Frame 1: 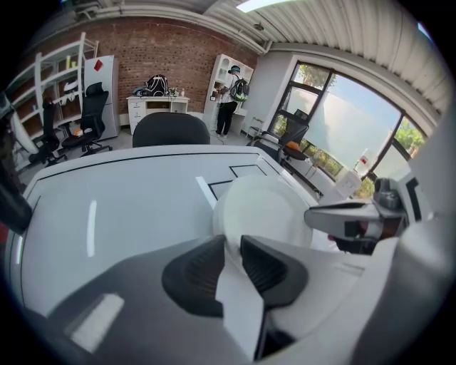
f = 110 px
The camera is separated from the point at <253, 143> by 48.9 inches.
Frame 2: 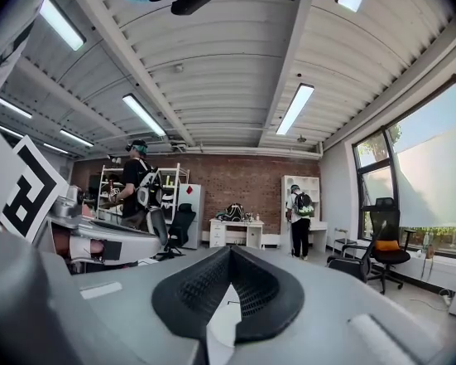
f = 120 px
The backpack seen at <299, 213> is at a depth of 80.3 inches.
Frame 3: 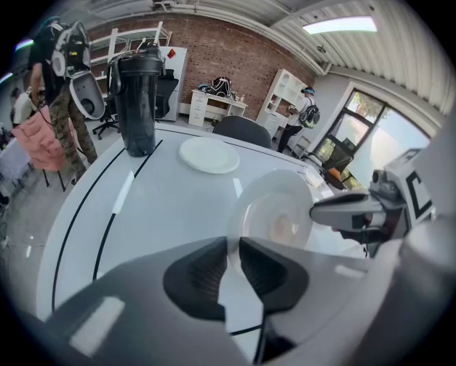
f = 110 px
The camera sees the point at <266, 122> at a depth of 90.5 inches.
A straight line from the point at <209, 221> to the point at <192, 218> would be 1.0 inches long.
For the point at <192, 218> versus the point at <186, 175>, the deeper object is the point at <186, 175>.
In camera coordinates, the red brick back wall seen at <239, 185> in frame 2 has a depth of 130.1 inches.
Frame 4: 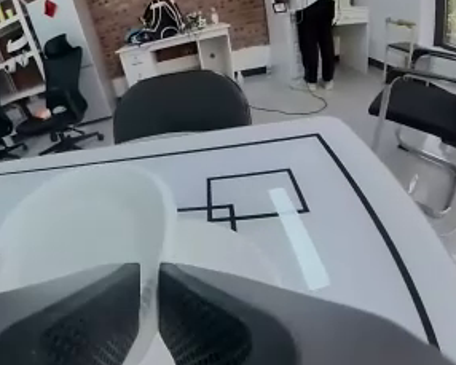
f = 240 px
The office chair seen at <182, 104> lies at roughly 26.4 inches from the camera.
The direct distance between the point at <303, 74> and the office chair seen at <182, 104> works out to 86.0 inches.
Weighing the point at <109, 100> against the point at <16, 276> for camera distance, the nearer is the point at <16, 276>.
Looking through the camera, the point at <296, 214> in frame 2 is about 83.8 inches away.
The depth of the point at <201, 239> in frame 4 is 8.3 inches.
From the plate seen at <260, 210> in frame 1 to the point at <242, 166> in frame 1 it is 5.8 inches.
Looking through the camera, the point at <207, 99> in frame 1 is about 89.2 inches away.
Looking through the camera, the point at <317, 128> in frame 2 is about 93.3 inches away.
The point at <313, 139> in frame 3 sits 88.6 inches from the camera.
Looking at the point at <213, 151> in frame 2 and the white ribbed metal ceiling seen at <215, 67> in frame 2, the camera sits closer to the white ribbed metal ceiling seen at <215, 67> in frame 2.
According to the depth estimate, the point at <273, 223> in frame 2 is 119.8 inches from the camera.
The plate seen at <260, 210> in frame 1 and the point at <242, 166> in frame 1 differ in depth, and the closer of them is the plate seen at <260, 210> in frame 1.
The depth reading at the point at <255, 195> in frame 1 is 6.4 inches.
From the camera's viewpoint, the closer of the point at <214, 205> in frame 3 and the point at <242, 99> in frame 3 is the point at <214, 205> in frame 3.
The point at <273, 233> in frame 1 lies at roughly 5.8 inches from the camera.
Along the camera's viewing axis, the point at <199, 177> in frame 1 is 8.1 inches out.
